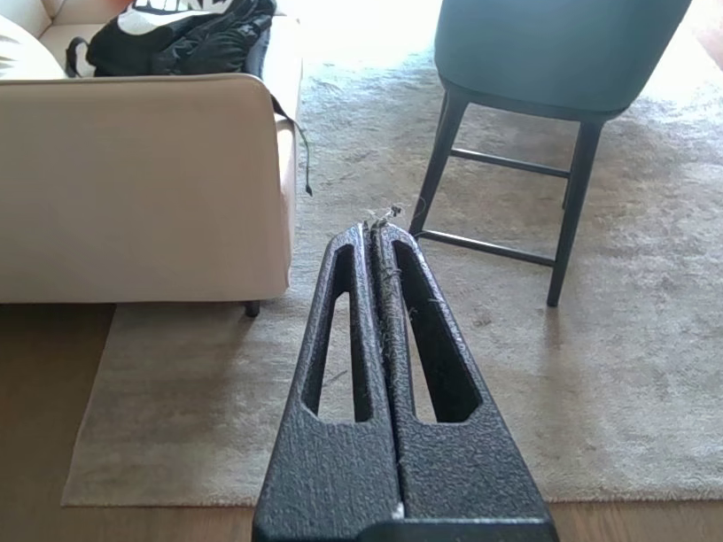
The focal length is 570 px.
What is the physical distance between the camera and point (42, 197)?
96.6 cm

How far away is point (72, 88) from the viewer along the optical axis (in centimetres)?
81.3

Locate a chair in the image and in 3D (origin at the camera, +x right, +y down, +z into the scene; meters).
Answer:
[552, 50], at (0.316, -0.367, 0.971)

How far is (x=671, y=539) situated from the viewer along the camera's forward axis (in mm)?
1097

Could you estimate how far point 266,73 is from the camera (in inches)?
50.25

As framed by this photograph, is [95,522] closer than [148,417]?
Yes

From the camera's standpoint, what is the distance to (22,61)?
3.307 feet

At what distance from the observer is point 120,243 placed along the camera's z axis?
3.501 ft

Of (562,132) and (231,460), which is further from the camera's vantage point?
(562,132)

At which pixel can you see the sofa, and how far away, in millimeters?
(22, 184), 942 millimeters

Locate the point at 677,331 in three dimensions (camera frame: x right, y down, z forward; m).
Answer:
(0.737, 0.143, 1.387)

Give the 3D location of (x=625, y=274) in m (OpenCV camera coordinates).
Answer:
(0.667, 0.009, 1.494)

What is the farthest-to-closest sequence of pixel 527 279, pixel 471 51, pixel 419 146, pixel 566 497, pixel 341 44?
pixel 341 44 > pixel 419 146 > pixel 527 279 > pixel 566 497 > pixel 471 51

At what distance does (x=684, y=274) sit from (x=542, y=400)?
0.568m

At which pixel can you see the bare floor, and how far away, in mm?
[22,405], 1201 mm

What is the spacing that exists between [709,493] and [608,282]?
51.7cm

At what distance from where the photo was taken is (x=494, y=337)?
4.438ft

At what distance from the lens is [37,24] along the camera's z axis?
4.442 feet

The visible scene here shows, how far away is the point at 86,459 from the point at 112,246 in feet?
1.443

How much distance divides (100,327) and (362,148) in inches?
36.89
